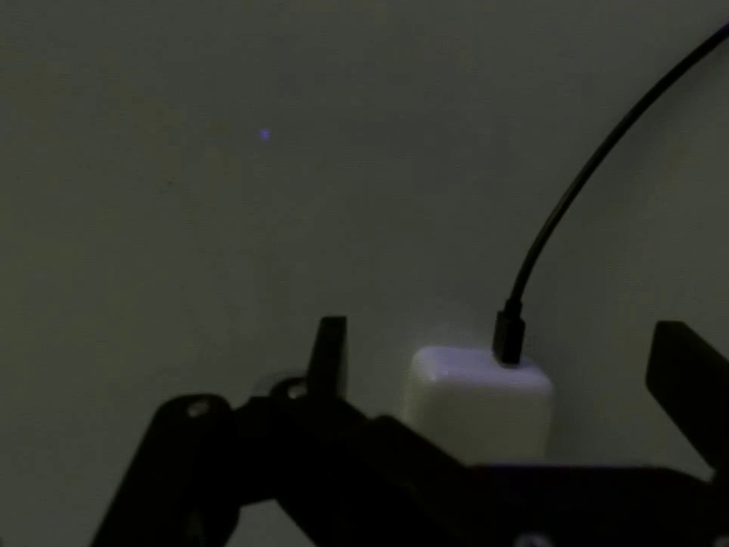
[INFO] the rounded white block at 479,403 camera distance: 17.2 cm
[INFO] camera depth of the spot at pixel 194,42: 17.1 cm
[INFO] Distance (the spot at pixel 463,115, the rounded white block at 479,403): 9.2 cm
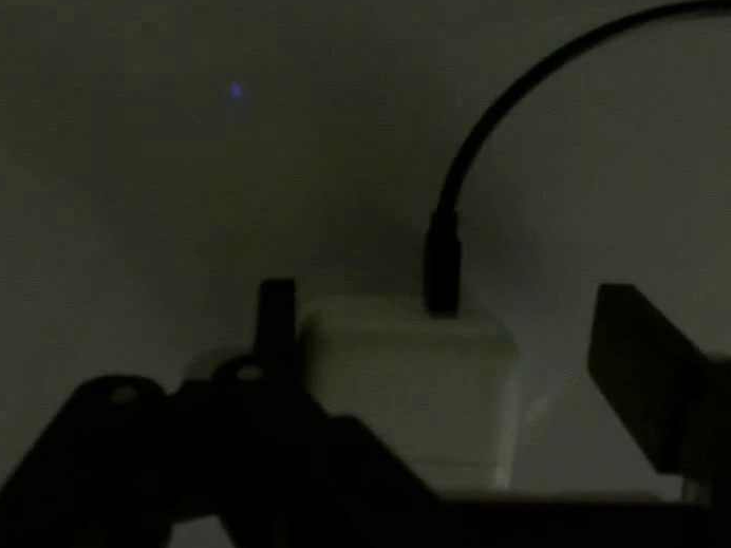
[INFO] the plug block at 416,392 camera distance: 16.9 cm
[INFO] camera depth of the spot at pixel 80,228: 17.9 cm
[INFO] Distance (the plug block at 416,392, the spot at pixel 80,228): 8.7 cm
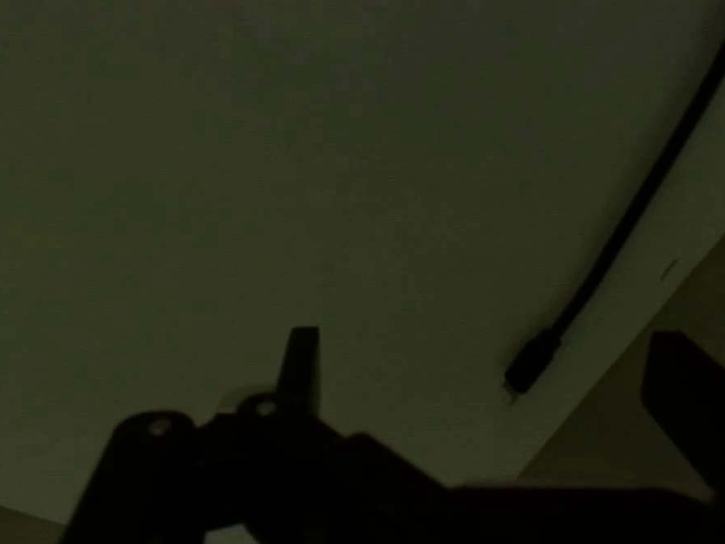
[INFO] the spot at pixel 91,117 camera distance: 16.0 cm
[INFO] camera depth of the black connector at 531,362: 18.1 cm
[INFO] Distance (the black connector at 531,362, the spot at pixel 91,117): 14.2 cm
